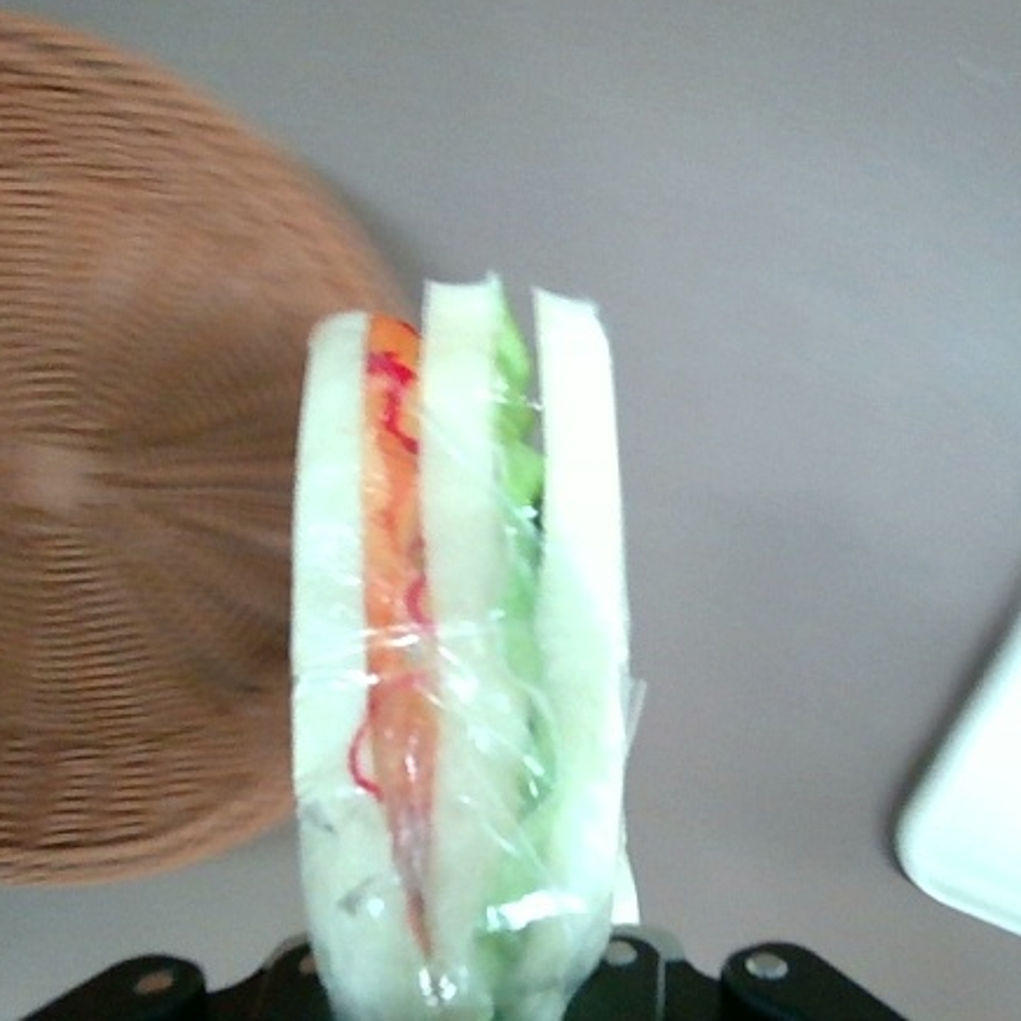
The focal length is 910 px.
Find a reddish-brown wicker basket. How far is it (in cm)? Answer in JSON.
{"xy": [101, 272], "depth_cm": 32.4}
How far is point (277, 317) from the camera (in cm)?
32.9
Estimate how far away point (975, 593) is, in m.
0.383
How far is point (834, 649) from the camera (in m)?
0.386
